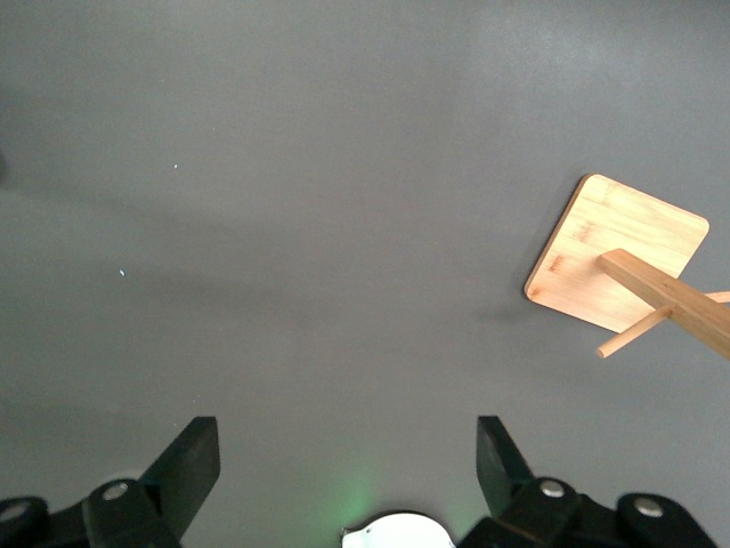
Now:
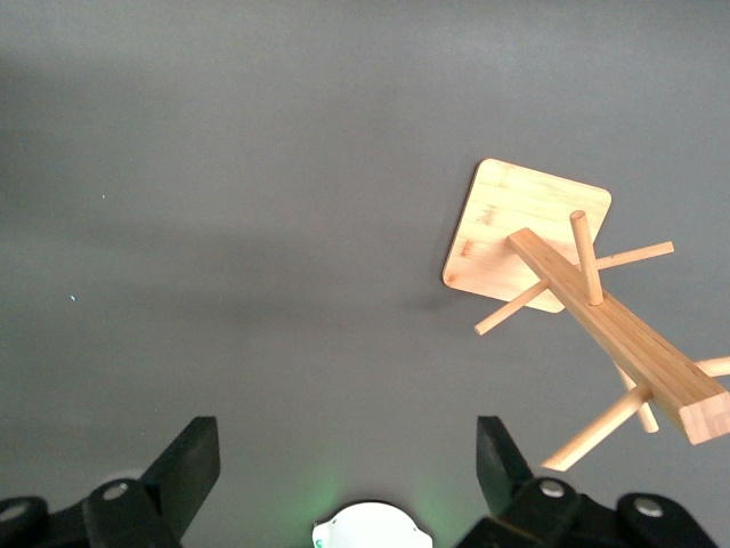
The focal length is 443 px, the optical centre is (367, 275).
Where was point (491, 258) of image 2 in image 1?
[578, 276]
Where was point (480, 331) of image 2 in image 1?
[604, 355]
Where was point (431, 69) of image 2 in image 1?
[554, 73]
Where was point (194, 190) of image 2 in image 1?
[278, 169]
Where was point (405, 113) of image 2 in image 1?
[518, 116]
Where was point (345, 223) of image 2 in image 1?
[434, 223]
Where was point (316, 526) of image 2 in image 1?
[346, 534]
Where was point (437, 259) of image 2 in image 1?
[522, 271]
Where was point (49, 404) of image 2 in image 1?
[75, 385]
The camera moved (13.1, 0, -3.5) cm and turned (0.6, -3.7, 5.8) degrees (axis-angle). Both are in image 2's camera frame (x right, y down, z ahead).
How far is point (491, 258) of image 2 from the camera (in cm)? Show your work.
In image 1: (578, 276)
Lens distortion: small
Without the rotation = (578, 276) rotated by (-0.6, 3.7, -5.8) degrees = (613, 257)
Shift in x = 613 - 491 = 122 px
Pixels from centre = 613 - 367 = 246 px
Depth = (focal length * move right - pixels from centre * move ahead) / shift = (443 * 13.1 - 246 * (-3.5)) / 122 = (5803.3 - (-861)) / 122 = 6664.3 / 122 = 54.6 cm
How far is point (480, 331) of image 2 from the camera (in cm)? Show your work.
In image 1: (604, 355)
Lens distortion: small
Without the rotation = (604, 355) rotated by (-0.6, 3.7, -5.8) degrees = (650, 336)
Shift in x = 650 - 480 = 170 px
Pixels from centre = 650 - 367 = 283 px
Depth = (focal length * move right - pixels from centre * move ahead) / shift = (443 * 13.1 - 283 * (-3.5)) / 170 = (5803.3 - (-990.5)) / 170 = 6793.8 / 170 = 40.0 cm
